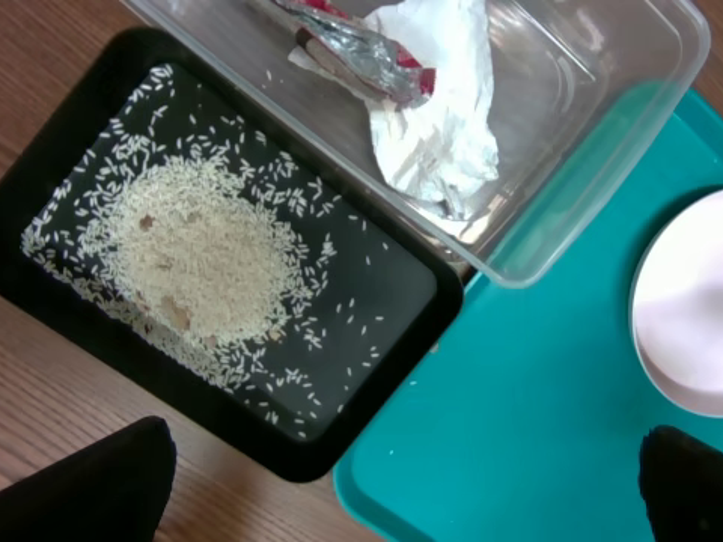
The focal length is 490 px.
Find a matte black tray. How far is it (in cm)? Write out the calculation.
Pixel: (405, 288)
Edges: (40, 131), (383, 401)
Span in the image = √((383 - 40)² + (401 - 131)²) = 437 px
Real span ≈ 29.7 cm
Depth = focal length · real span / span in the image = 490 · 29.7 / 437 = 33.3 cm
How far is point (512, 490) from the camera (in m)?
0.403
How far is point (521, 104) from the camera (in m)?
0.353
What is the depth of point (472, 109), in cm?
32.0
